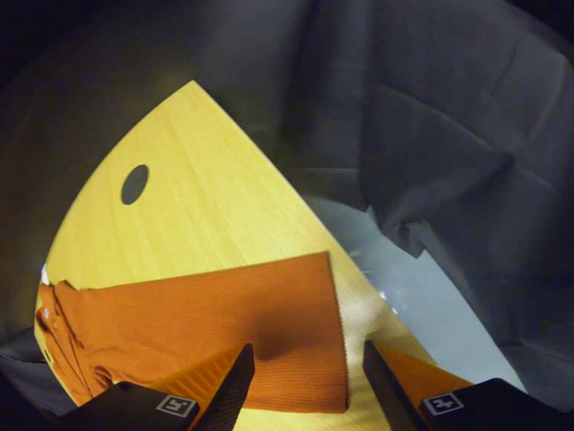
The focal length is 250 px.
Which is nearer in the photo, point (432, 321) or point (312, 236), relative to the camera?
point (312, 236)

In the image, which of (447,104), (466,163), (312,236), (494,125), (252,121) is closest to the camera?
(312,236)

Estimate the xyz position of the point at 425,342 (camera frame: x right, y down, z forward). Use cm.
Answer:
(50.9, 52.4, 65.5)

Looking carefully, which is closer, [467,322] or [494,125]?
[494,125]

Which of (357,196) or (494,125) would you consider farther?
(357,196)

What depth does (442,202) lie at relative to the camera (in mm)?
483

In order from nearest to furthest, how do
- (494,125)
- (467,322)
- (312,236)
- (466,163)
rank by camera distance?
(312,236), (494,125), (466,163), (467,322)

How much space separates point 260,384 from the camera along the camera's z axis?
13.9cm

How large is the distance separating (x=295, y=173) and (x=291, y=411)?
0.70 metres

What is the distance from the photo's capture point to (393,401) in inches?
2.47

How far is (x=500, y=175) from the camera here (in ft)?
0.93

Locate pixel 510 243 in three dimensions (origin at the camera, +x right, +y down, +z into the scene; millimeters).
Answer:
(464, 51, 332)

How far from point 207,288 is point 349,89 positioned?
1.609 feet

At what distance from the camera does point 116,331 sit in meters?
0.20

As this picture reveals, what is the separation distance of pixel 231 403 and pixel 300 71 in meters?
0.51

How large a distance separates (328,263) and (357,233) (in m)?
0.73

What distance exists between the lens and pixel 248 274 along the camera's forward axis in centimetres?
17.4

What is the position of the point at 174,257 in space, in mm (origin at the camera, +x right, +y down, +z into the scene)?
(-106, 41, 202)

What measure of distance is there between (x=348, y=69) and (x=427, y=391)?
528 millimetres

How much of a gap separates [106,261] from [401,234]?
0.78m

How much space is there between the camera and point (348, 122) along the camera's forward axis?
20.89 inches

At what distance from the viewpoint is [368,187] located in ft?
2.25

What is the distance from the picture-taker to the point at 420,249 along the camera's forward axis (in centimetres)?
71.1
